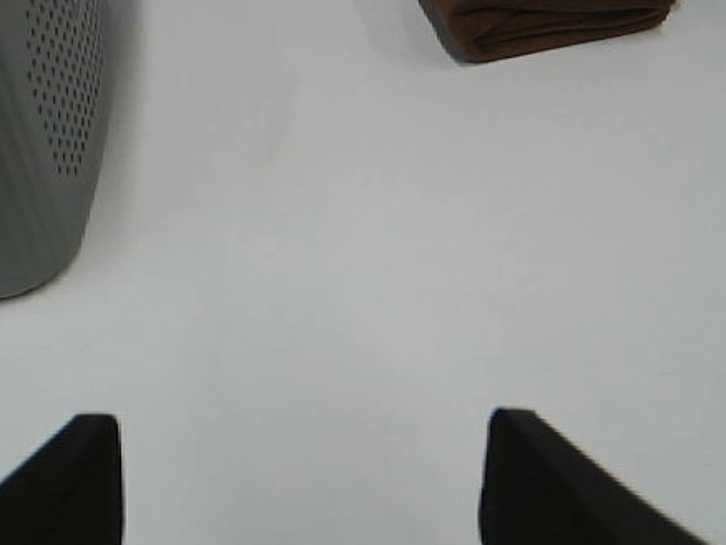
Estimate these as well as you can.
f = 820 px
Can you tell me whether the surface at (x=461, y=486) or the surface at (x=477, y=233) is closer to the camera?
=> surface at (x=461, y=486)
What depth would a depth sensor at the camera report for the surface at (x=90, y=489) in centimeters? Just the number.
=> 10.1
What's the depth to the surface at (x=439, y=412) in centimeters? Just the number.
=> 40.8
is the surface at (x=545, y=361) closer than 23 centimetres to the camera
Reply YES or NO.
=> NO
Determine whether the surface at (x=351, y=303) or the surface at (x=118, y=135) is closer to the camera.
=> surface at (x=351, y=303)
